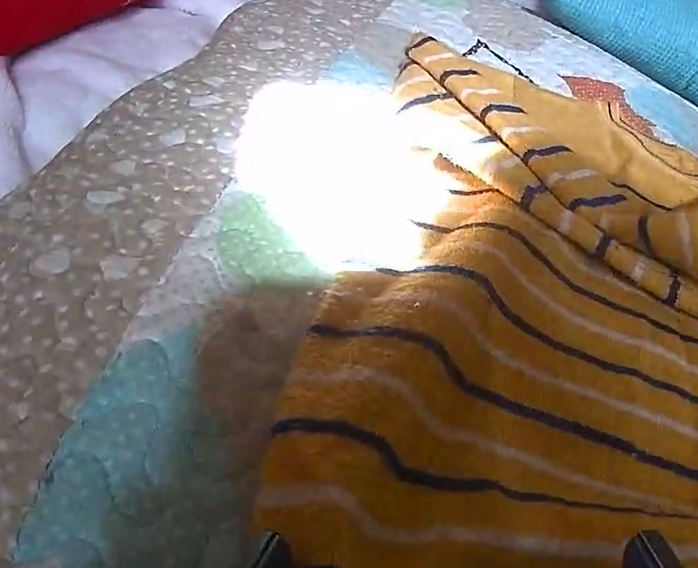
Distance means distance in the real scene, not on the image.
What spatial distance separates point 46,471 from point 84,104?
217 millimetres

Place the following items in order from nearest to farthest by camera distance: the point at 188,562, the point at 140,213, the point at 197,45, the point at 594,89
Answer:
the point at 188,562
the point at 140,213
the point at 197,45
the point at 594,89

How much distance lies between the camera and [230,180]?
0.797 feet

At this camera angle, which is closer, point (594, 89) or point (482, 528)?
point (482, 528)

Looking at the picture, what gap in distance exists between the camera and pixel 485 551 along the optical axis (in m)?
0.129

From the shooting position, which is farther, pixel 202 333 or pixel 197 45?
pixel 197 45

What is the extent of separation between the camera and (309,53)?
355mm

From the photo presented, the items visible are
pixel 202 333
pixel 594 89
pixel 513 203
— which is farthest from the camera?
pixel 594 89

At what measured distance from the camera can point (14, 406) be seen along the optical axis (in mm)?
143

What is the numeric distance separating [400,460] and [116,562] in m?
0.081

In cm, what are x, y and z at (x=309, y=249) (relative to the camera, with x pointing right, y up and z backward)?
(-1.6, 1.4, -22.3)

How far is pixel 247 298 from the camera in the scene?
7.68 inches

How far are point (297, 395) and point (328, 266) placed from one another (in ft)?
0.250

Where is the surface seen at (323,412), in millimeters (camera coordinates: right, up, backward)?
(-7, -34, -146)

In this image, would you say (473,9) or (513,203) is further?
(473,9)

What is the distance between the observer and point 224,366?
0.171m

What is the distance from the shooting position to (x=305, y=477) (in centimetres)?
13.0

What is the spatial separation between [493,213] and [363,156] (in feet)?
0.243

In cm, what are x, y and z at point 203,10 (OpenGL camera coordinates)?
(-12.1, 21.7, -39.2)

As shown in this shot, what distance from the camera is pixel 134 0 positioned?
0.376 metres

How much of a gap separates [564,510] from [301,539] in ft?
0.264

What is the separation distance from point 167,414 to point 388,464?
0.066 meters

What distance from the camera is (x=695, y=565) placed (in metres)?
0.125
